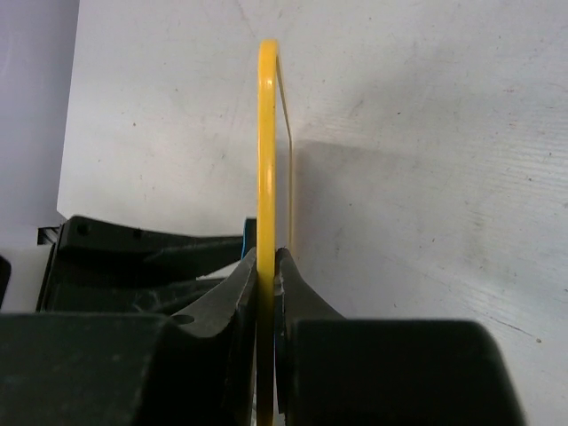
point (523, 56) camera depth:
21.3 cm
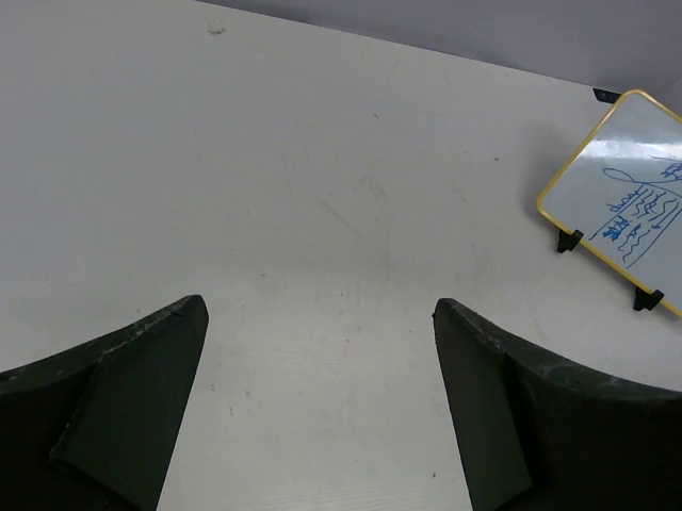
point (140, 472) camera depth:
10.2 cm
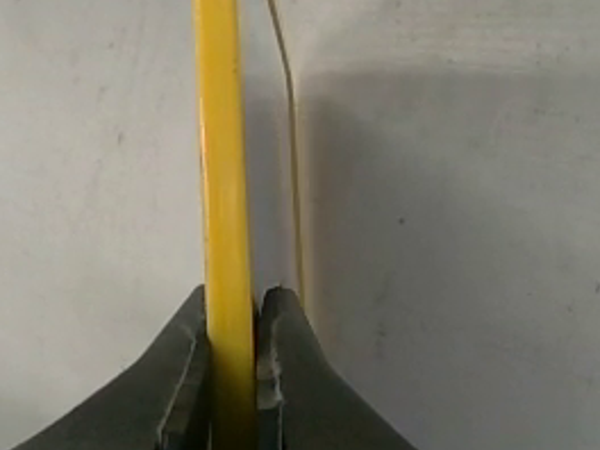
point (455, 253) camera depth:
28.4 cm
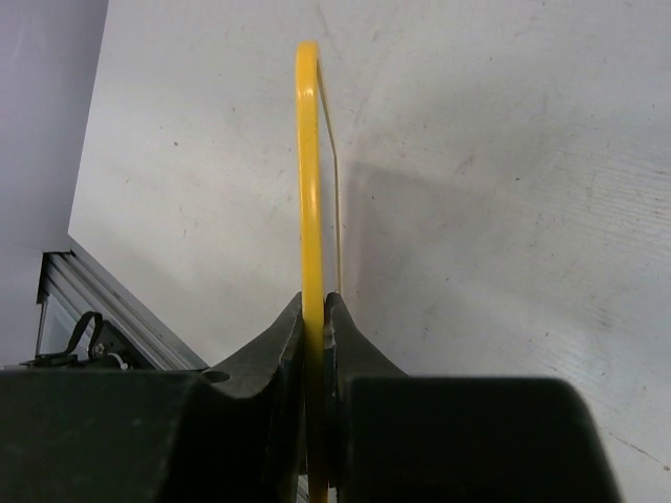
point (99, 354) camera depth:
57.7 cm
